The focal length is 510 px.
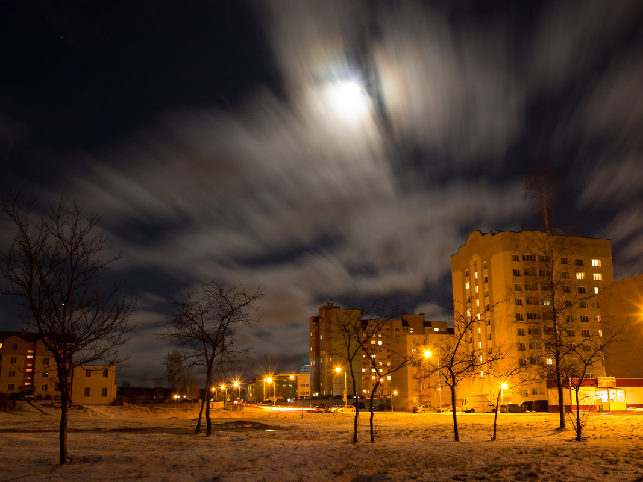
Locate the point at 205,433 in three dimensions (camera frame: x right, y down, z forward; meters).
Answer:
(-5.80, 9.68, 25.92)

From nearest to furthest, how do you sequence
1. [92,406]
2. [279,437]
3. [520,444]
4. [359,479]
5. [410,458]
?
1. [359,479]
2. [410,458]
3. [520,444]
4. [279,437]
5. [92,406]

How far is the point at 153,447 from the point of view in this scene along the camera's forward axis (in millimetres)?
19413

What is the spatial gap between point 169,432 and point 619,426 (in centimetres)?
2420

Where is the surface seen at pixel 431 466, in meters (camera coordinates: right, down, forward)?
(3.29, 6.78, 15.36)

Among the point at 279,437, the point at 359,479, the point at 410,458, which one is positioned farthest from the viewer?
the point at 279,437

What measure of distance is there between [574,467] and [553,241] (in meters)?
18.7

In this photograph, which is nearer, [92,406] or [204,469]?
[204,469]

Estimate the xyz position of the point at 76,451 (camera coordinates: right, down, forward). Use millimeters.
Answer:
(-8515, 7325, 18016)

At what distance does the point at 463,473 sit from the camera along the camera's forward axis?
14301 millimetres

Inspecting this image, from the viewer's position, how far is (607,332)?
3195cm

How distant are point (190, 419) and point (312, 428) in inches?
1050

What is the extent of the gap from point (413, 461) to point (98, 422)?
103 feet

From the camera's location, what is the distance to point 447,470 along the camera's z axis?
48.4 ft

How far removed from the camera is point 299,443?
2138cm

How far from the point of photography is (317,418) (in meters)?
48.5

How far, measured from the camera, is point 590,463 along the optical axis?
1557 cm

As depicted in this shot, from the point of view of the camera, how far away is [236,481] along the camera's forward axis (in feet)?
43.1

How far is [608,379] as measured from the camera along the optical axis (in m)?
55.8

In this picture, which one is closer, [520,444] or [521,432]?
[520,444]

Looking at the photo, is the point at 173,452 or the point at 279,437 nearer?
the point at 173,452

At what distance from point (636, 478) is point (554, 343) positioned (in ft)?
51.6

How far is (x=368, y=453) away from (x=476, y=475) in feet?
16.9
